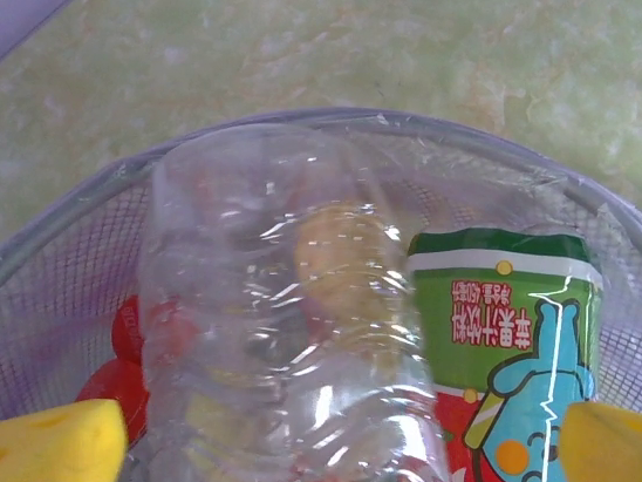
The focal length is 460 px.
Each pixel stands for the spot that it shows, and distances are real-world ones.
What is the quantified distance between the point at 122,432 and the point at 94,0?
50.9cm

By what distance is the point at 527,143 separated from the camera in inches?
18.10

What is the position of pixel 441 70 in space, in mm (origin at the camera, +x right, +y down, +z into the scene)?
(125, -176, 476)

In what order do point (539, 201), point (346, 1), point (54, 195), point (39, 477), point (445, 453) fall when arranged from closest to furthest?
1. point (39, 477)
2. point (445, 453)
3. point (539, 201)
4. point (54, 195)
5. point (346, 1)

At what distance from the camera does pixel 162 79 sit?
455 mm

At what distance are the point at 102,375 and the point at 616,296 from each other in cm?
18.4

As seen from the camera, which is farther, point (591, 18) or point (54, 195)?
point (591, 18)

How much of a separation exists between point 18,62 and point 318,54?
0.290 meters

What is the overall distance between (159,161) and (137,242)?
37mm

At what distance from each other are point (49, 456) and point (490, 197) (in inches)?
5.40

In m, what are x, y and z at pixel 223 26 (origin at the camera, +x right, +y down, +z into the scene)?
(-0.099, -0.219, 0.475)

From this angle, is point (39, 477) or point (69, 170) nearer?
point (39, 477)

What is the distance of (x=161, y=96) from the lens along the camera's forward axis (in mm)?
450

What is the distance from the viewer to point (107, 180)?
130 millimetres

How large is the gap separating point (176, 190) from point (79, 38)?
16.44 inches

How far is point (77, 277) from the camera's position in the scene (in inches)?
5.83

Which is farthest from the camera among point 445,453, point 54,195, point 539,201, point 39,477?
point 54,195

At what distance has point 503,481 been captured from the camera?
11.7 cm

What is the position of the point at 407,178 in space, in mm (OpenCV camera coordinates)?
(29, -21, 154)

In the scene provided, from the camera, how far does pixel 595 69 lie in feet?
1.598

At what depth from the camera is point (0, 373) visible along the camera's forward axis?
13.9 cm

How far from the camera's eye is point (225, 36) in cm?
47.2

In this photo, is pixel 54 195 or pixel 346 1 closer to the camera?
pixel 54 195
